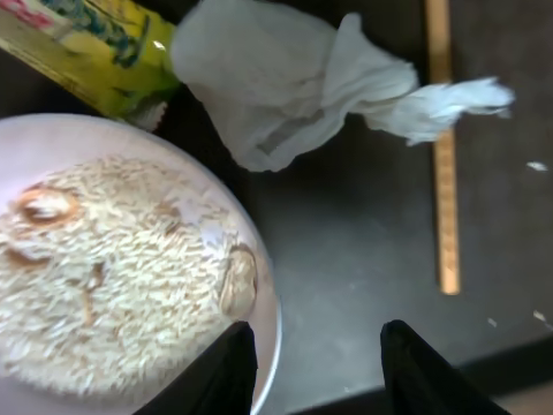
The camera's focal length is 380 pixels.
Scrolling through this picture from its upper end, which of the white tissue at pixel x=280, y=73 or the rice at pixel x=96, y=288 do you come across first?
the white tissue

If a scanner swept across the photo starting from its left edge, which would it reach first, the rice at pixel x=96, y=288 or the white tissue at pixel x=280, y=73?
the rice

